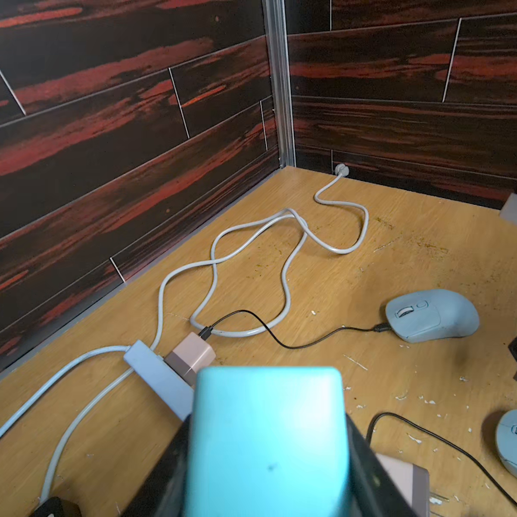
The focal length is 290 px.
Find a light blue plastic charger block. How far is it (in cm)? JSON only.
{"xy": [267, 442], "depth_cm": 6.6}
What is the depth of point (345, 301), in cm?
41.3
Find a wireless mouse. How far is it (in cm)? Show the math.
Position in the image: (425, 315)
Endpoints: (388, 320), (475, 309)
Apparent span = √((475 - 388)² + (320 - 309)²) = 88 px
Actual span ≈ 9.9 cm
Depth = focal length · actual span / apparent span = 290 · 9.9 / 88 = 32.6 cm
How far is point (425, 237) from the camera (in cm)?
48.3
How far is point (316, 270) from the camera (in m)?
0.466
